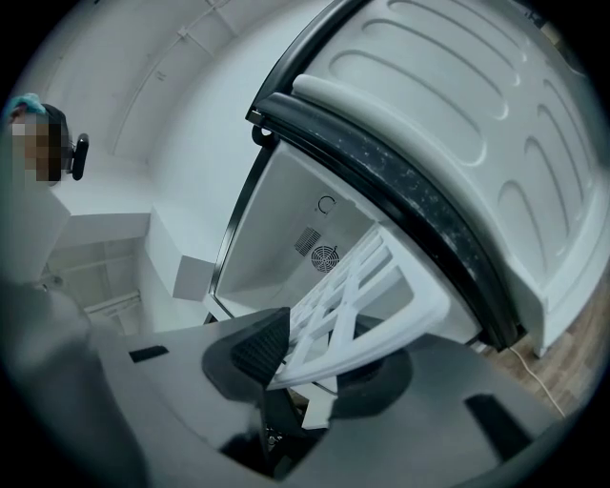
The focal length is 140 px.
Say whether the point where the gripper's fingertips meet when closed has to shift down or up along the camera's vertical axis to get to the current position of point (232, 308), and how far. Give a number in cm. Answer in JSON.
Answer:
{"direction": "down", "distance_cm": 11.3}

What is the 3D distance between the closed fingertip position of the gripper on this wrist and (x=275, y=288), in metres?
0.358

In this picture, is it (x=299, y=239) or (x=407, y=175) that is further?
(x=299, y=239)

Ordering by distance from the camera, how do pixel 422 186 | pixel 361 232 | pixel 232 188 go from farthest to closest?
pixel 232 188 → pixel 361 232 → pixel 422 186

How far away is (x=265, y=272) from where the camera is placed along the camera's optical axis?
1.517 ft

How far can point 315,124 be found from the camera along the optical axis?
88mm

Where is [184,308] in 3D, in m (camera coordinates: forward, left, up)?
(1.005, 1.094, -0.605)

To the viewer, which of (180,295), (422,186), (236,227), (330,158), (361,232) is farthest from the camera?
(180,295)

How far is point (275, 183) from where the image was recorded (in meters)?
0.198

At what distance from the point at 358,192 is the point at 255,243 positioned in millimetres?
229

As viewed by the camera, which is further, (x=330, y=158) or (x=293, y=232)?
(x=293, y=232)

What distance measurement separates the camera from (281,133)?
0.361 ft

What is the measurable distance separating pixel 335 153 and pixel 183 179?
1097mm

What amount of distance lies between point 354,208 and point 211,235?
757 millimetres

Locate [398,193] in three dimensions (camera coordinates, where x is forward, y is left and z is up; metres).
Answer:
(0.083, -0.062, 0.032)

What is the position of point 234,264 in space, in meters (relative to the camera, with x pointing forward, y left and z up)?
(0.281, 0.147, -0.048)

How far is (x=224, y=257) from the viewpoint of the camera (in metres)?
0.248

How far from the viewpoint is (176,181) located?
764 mm

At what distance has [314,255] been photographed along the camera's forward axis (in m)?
0.402

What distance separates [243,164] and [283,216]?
1.498ft

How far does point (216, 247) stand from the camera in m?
0.726

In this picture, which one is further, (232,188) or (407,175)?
(232,188)

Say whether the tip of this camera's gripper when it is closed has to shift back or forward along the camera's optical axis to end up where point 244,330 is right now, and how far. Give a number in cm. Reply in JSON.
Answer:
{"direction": "back", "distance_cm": 3.9}

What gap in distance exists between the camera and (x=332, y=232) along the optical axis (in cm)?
37.2

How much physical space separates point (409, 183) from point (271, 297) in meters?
0.421

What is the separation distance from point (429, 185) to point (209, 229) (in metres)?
0.896

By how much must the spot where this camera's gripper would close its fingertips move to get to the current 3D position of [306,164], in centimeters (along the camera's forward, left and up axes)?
(4.8, -0.8, 14.2)
